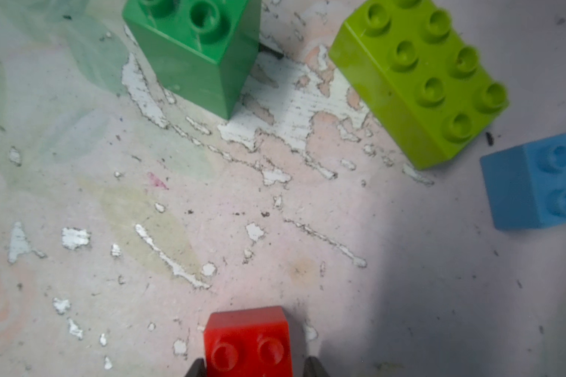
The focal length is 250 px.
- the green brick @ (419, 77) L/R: Right.
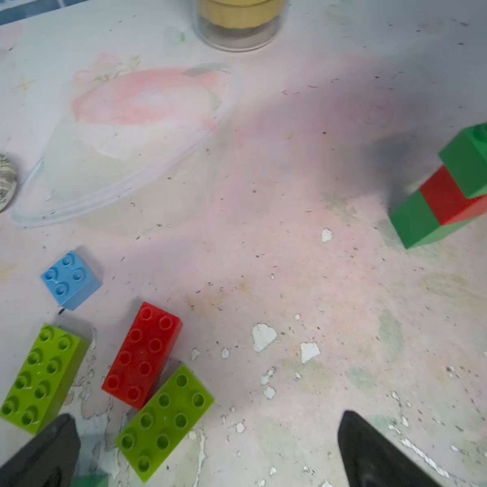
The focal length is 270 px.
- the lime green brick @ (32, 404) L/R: Left.
